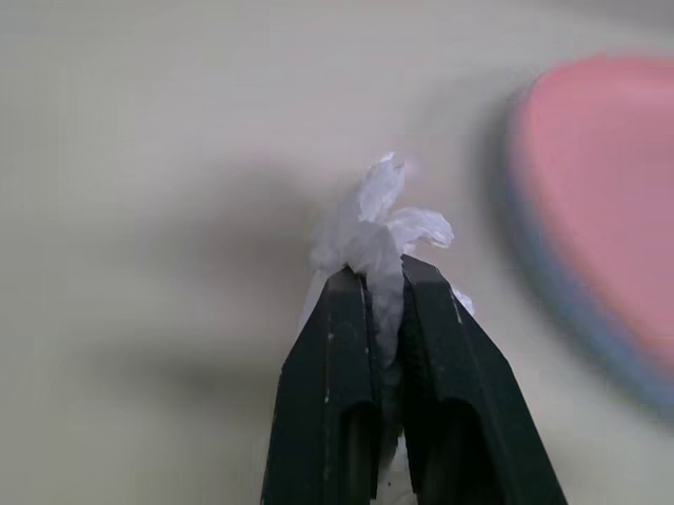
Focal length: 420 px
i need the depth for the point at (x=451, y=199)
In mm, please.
158 mm
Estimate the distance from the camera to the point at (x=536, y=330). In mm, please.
126 mm
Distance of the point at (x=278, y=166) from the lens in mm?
159 mm
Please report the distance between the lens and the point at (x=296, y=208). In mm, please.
147 mm
